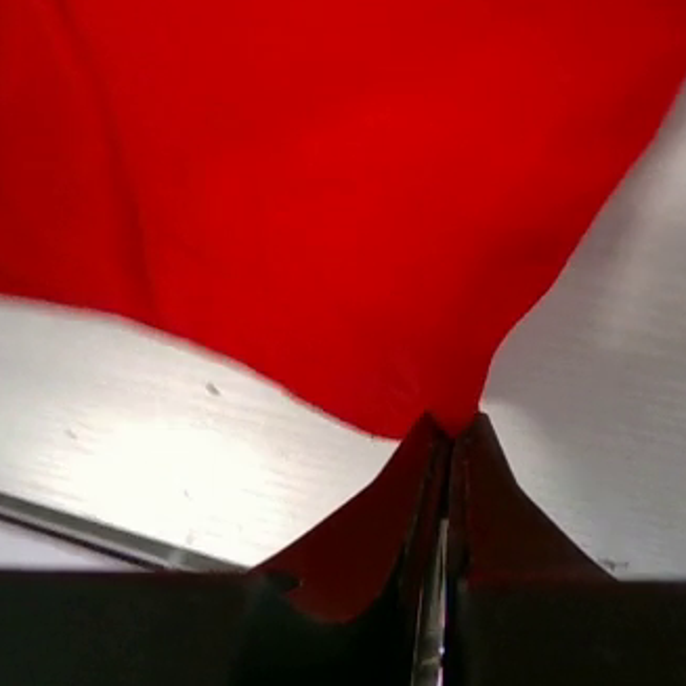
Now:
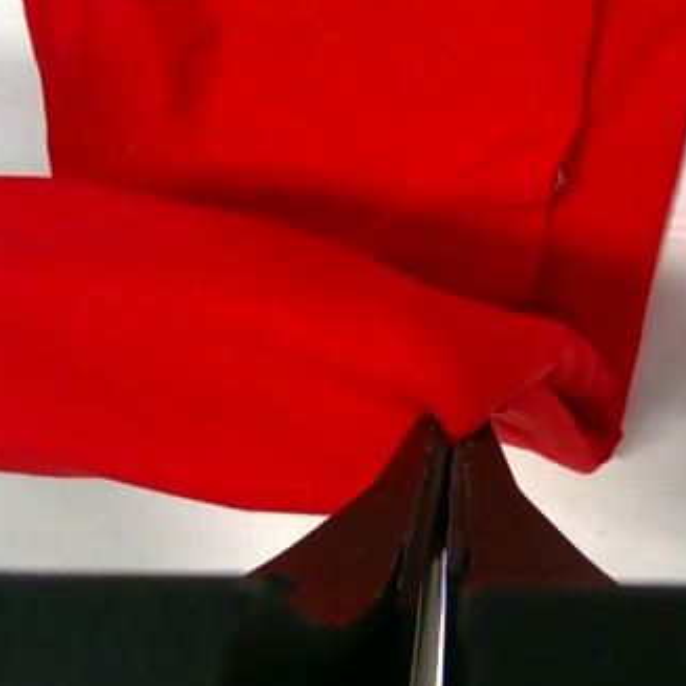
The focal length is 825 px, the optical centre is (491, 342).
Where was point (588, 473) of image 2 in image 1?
out of view
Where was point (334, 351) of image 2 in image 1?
out of view
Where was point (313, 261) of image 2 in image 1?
out of view
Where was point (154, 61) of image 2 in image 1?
out of view
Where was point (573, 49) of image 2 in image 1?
out of view
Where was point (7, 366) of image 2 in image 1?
out of view
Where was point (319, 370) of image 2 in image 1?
out of view
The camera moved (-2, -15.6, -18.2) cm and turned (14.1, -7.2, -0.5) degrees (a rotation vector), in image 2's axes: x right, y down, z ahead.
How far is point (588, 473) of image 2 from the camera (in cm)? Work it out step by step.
Same point in image 1: out of view, so can't triangulate
Depth by eye: about 28.6 cm
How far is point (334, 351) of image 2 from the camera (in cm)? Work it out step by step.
Same point in image 1: out of view, so can't triangulate
Depth by eye: about 17.0 cm
